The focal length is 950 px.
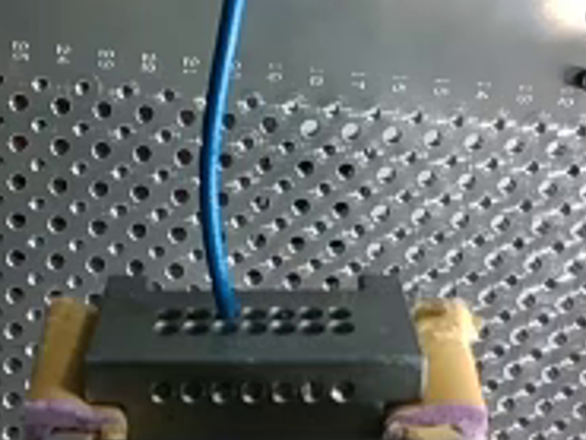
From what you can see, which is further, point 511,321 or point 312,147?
point 511,321

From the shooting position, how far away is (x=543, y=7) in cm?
44.7

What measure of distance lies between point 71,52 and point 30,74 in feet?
0.074

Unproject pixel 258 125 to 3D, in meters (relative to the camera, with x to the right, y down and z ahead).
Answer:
(-0.017, -0.046, 0.456)

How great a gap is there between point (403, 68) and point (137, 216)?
0.148 meters

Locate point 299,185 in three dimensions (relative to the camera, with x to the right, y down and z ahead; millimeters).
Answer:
(3, -17, 468)

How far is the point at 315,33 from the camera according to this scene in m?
0.444

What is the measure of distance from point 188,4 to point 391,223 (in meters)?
0.146

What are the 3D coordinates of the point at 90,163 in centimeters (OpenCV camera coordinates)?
(-9.8, -2.8, 45.7)

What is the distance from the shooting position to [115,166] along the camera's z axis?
0.459 meters

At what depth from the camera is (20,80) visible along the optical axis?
0.442 meters

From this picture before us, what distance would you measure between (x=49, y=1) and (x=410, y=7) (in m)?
0.167

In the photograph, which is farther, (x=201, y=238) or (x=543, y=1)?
(x=201, y=238)

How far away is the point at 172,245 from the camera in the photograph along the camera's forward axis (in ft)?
1.555

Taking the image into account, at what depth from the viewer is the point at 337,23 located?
44.3 centimetres

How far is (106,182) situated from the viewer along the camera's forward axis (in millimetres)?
461

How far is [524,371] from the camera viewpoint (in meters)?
0.509

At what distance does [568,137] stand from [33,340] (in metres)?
0.286

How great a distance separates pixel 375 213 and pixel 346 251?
0.024 metres

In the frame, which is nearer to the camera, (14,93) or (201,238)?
(14,93)

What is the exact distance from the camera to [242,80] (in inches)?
17.68
